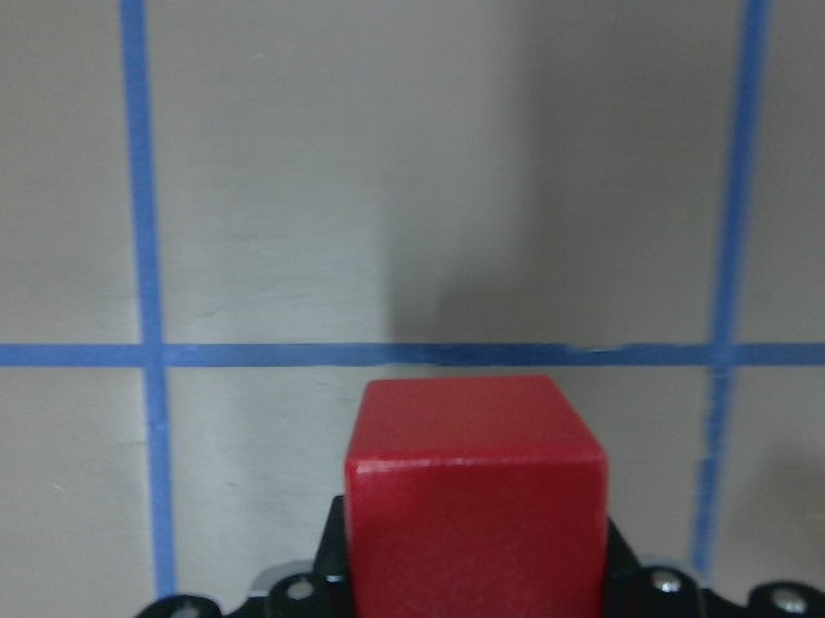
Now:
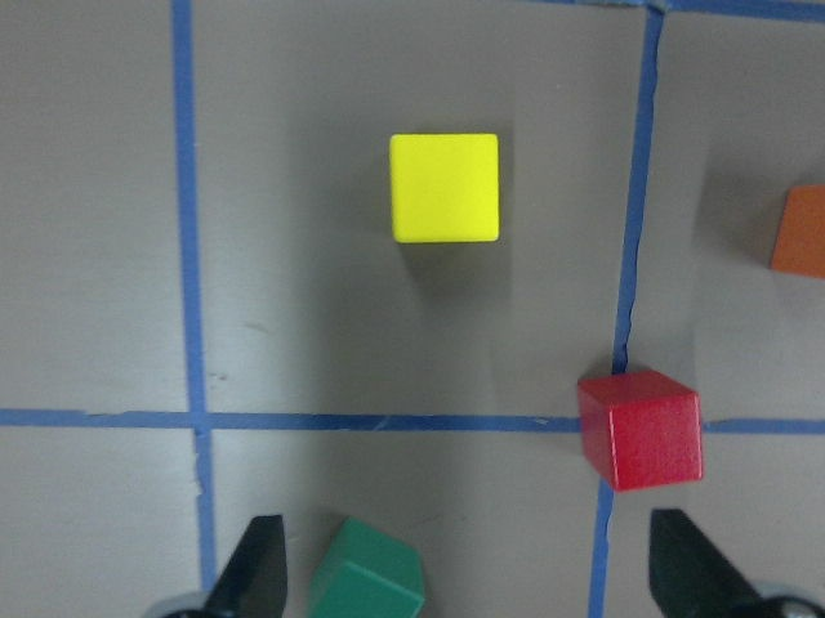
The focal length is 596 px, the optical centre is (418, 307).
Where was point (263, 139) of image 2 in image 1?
out of view
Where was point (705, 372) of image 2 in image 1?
out of view
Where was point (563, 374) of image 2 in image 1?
out of view
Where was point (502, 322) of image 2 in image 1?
out of view
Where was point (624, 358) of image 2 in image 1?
out of view
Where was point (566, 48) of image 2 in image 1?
out of view
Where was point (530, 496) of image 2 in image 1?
out of view
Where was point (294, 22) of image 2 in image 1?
out of view
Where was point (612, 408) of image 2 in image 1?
out of view
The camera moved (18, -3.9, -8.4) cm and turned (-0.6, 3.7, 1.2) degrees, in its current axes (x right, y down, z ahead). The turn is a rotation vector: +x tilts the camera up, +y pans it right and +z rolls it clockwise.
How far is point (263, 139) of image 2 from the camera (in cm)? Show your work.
Match in image 1: out of view, so can't triangulate
Estimated depth ≈ 33.4 cm
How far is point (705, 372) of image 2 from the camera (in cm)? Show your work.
Match in image 1: out of view, so can't triangulate
Estimated depth ≈ 38.2 cm
